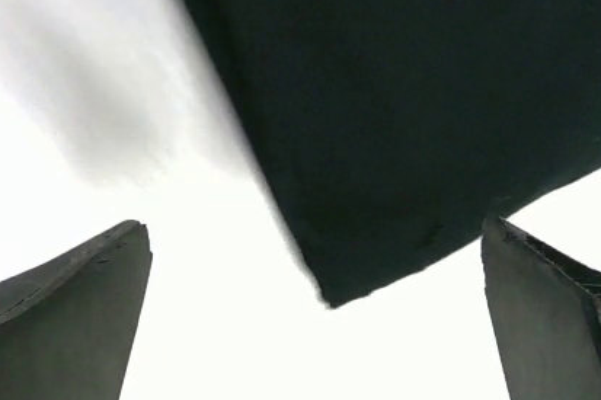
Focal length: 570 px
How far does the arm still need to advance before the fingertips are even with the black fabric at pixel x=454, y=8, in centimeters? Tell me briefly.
Approximately 6.6 centimeters.
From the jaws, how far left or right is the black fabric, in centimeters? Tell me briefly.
4.3 centimeters to the right, more or less.
